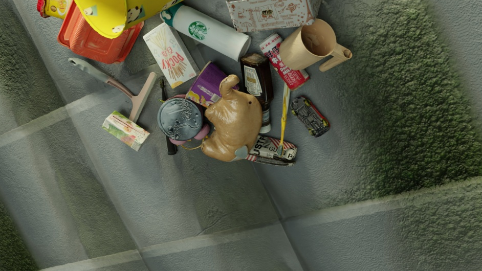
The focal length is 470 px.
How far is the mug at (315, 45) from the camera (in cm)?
100.2
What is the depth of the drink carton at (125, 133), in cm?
128.5
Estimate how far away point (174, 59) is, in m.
1.183
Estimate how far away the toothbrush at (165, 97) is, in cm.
125.8
